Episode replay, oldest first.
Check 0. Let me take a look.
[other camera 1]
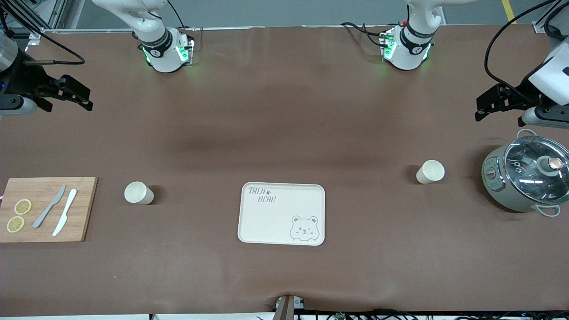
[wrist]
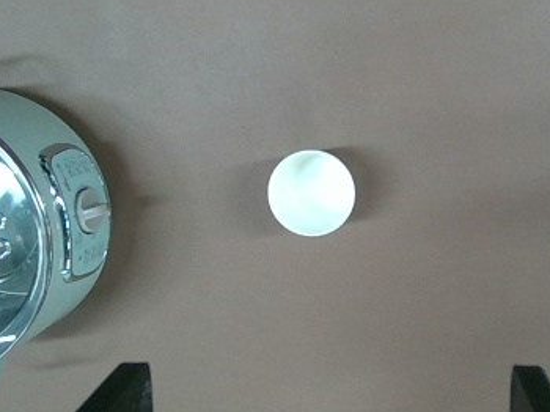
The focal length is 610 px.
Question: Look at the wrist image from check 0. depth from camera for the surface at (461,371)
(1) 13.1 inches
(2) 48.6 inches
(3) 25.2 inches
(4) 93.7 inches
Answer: (3)

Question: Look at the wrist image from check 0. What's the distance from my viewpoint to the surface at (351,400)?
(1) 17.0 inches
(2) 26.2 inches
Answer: (2)

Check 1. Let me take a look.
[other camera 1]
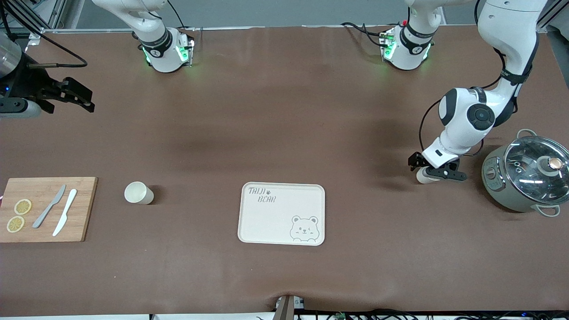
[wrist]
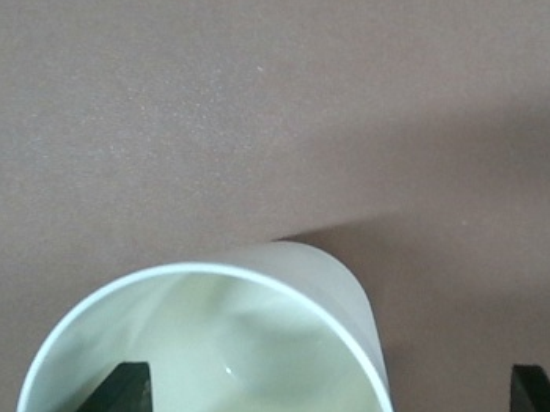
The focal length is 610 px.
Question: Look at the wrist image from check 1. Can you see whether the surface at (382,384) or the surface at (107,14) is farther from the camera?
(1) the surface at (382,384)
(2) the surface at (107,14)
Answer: (2)

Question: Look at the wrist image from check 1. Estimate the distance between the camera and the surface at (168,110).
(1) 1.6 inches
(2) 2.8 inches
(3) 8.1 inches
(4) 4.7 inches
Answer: (3)

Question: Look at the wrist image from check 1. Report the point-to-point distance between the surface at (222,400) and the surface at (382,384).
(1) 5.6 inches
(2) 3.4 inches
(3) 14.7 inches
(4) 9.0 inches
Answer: (2)

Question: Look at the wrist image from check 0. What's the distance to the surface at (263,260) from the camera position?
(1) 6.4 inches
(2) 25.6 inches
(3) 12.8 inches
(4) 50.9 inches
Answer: (2)

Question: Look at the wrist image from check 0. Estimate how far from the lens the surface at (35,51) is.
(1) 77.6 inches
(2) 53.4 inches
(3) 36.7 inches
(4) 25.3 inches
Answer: (4)

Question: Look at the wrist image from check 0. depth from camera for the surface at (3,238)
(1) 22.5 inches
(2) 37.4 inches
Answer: (1)

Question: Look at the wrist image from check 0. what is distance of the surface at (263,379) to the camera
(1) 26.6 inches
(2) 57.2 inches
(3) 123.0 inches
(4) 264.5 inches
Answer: (1)

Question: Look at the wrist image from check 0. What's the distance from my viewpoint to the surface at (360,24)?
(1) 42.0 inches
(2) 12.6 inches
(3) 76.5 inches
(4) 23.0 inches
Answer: (4)

